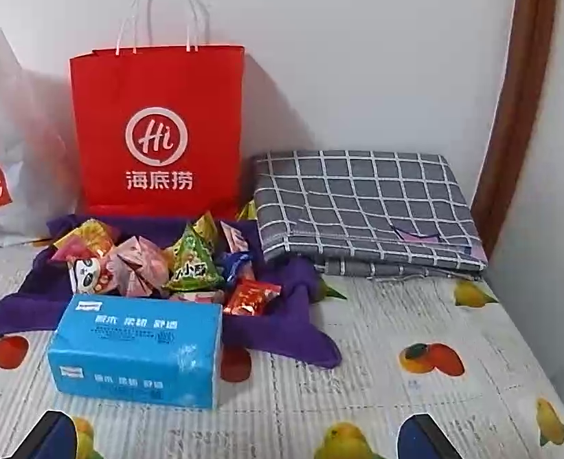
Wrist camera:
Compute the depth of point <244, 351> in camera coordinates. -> 16.7 in
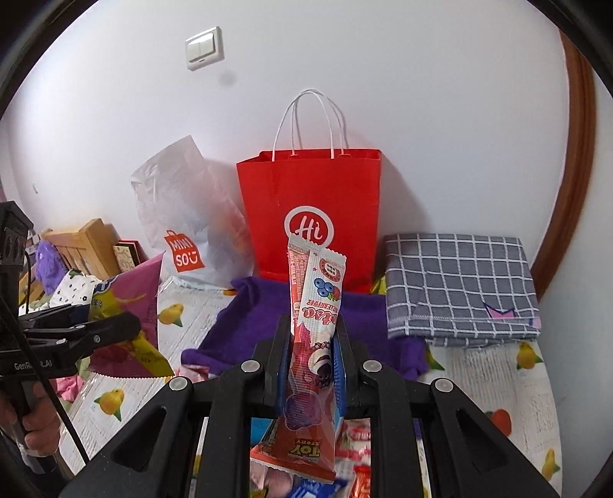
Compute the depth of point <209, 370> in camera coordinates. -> 12.3 in
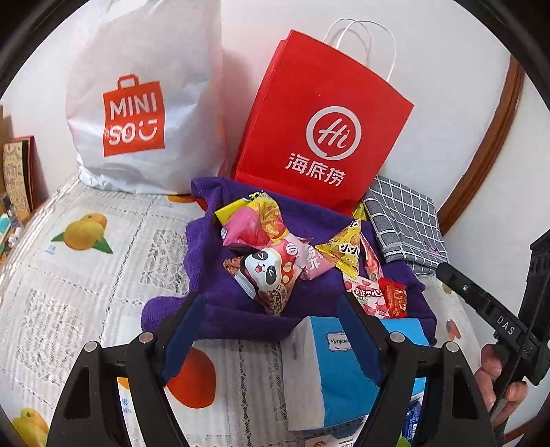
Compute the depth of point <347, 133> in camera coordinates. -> 10.4 in
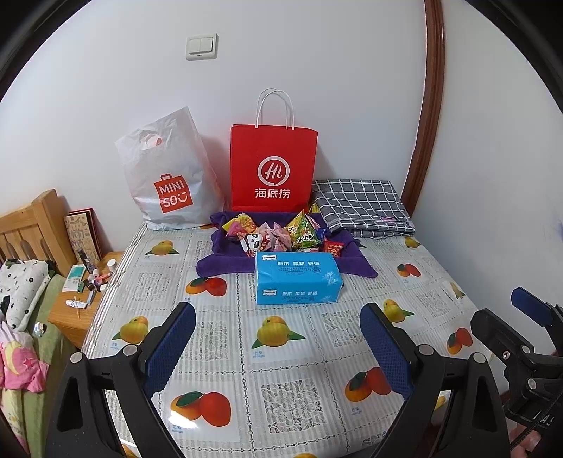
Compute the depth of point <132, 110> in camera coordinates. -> 17.5 in
